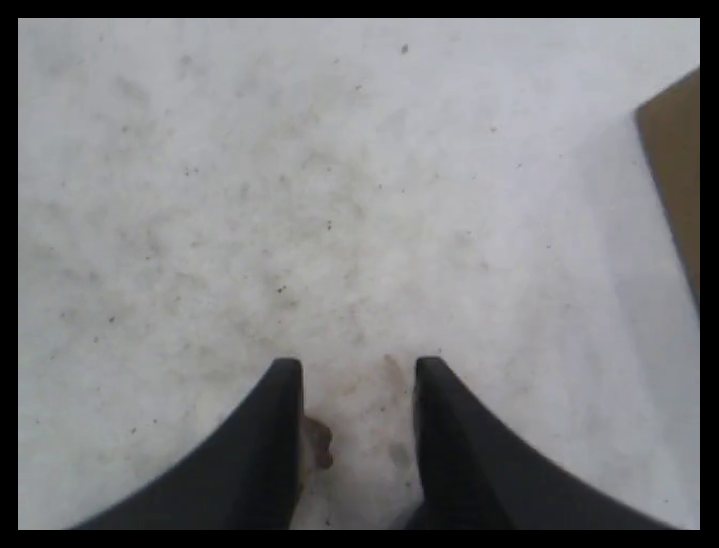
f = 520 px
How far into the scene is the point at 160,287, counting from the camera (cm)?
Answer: 16.4
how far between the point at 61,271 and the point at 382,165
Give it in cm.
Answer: 10.6
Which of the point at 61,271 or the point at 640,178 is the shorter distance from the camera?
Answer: point at 61,271
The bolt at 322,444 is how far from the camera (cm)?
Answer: 16.6
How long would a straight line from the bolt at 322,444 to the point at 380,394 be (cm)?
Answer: 2.4
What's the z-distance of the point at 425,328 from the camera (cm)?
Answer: 17.7
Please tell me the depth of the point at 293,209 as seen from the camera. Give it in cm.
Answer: 17.3
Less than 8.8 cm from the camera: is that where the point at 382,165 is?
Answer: no
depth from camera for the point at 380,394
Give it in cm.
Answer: 17.2
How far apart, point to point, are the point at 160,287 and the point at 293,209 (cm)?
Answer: 4.8
